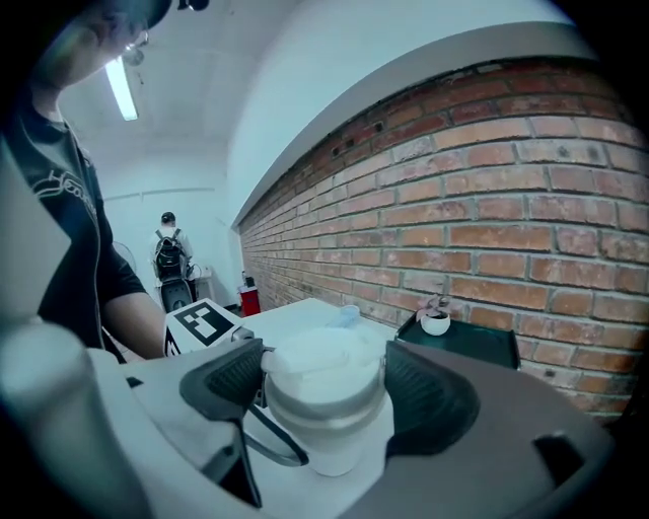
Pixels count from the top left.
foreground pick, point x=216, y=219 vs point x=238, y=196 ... point x=238, y=196
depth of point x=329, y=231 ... 611 millimeters
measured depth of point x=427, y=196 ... 310 millimeters
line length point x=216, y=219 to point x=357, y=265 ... 2641 millimeters
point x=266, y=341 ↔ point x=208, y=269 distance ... 2372 millimeters
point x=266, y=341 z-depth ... 414 millimeters
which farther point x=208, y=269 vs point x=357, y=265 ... point x=208, y=269
